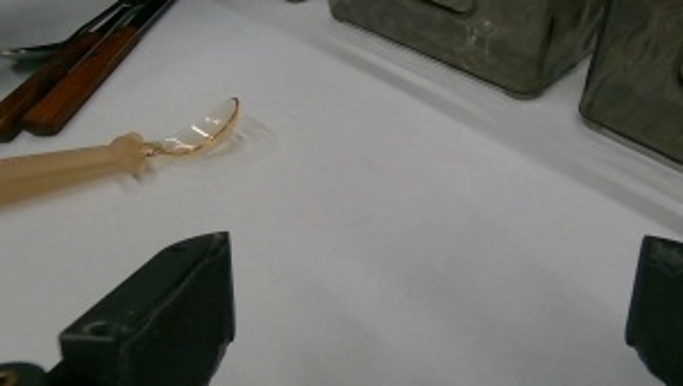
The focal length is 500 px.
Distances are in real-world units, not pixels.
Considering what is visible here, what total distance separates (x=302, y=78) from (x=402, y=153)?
8.4cm

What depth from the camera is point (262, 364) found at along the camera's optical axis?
0.505ft

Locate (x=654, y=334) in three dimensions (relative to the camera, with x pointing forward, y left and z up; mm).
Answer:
(81, -55, -25)

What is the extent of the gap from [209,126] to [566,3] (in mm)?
171

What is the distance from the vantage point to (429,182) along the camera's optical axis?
199mm

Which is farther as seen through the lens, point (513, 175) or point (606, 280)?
point (513, 175)

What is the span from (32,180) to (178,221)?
2.79 inches

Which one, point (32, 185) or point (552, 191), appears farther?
point (32, 185)

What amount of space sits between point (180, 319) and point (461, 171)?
0.15 metres

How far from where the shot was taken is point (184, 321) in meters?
0.07

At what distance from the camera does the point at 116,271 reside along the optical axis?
0.19 meters

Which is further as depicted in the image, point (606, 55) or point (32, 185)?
point (32, 185)

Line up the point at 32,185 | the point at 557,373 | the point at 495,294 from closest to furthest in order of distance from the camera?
the point at 557,373, the point at 495,294, the point at 32,185

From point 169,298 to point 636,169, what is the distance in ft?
0.60

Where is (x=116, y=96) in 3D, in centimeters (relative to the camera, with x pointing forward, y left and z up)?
(28.2, 12.2, 5.2)

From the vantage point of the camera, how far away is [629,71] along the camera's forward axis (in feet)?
0.59

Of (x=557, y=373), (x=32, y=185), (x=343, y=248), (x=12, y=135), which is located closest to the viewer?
(x=557, y=373)

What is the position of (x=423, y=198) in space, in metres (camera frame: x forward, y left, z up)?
(0.193, -0.032, -0.002)

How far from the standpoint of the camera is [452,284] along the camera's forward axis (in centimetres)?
16.3

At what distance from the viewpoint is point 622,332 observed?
0.14 metres

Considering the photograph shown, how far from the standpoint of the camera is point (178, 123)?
0.837 feet

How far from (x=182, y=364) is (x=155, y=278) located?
13mm

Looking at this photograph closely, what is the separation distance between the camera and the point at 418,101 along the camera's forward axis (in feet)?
0.78
